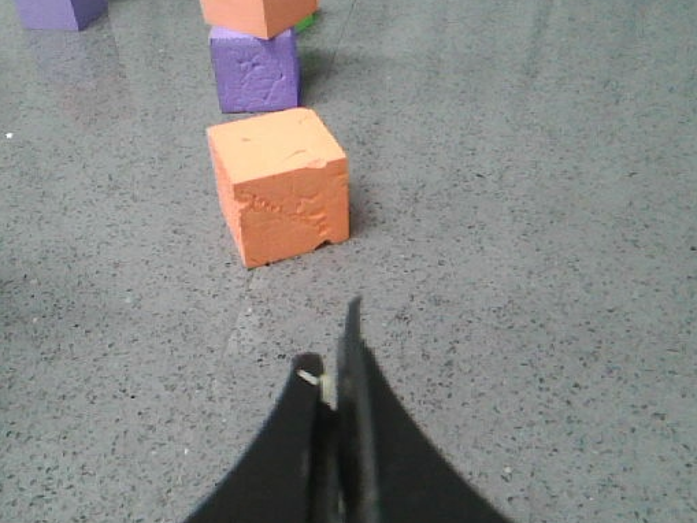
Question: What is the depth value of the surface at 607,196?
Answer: roughly 41 cm

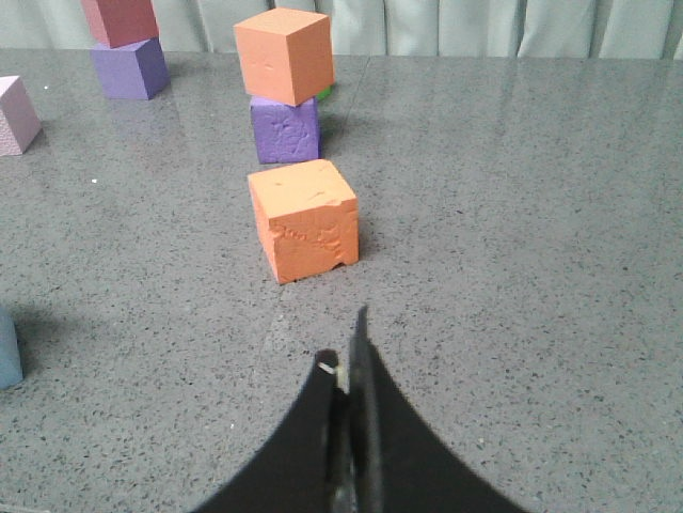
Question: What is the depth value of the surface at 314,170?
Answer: roughly 38 cm

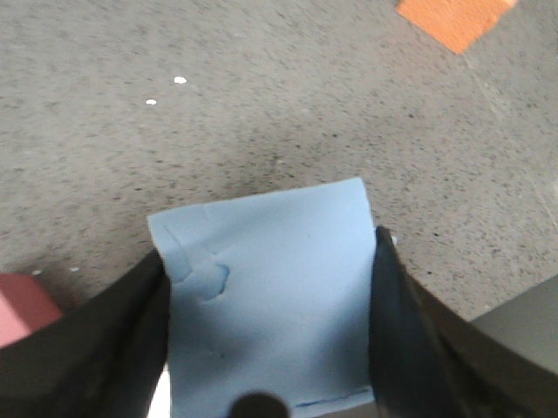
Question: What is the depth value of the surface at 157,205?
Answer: roughly 27 cm

